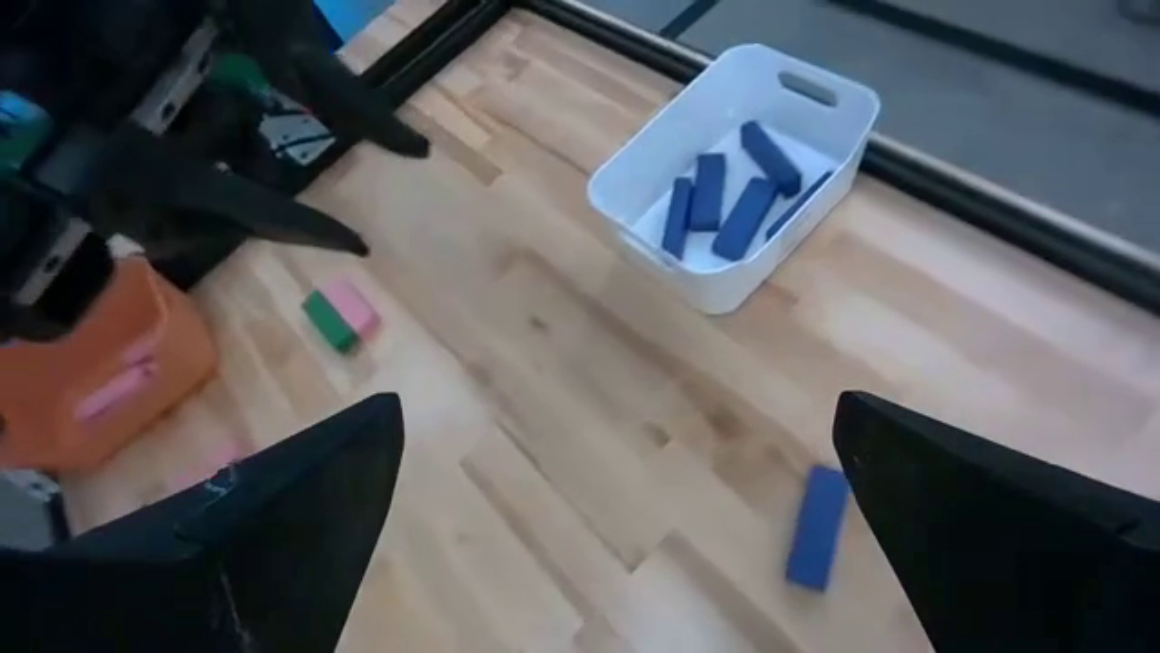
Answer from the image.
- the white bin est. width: 20.3 cm
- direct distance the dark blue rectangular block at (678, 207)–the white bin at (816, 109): 13.3 cm
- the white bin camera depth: 47.1 cm
